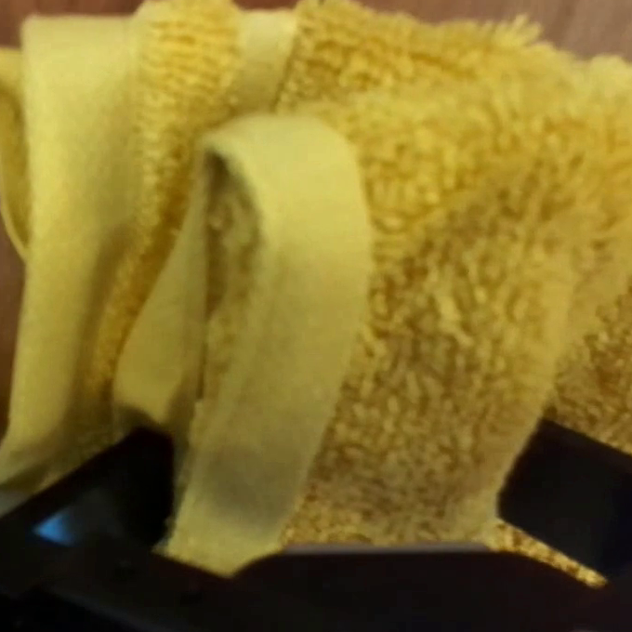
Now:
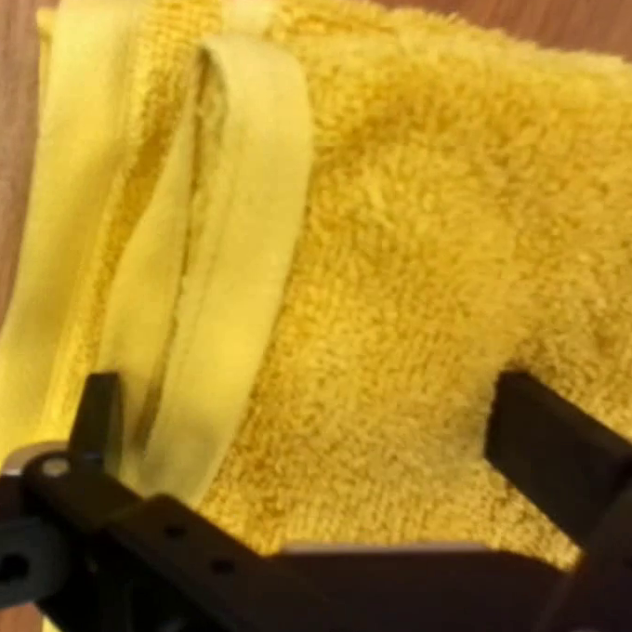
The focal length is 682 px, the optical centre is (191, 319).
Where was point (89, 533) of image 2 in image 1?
on the gripper
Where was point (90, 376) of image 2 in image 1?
moved
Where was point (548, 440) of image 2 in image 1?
on the gripper
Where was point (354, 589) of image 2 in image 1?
on the gripper
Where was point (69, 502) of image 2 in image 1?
on the gripper
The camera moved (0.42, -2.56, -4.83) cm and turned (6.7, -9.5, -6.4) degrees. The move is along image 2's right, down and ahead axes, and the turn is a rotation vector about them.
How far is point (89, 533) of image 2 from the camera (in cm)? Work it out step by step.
Same point in image 1: it moves with the camera, so can't triangulate
Depth by eye ≈ 9.4 cm
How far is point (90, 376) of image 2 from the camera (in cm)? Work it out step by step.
Same point in image 1: it moved, so can't triangulate
Depth by eye ≈ 15.2 cm
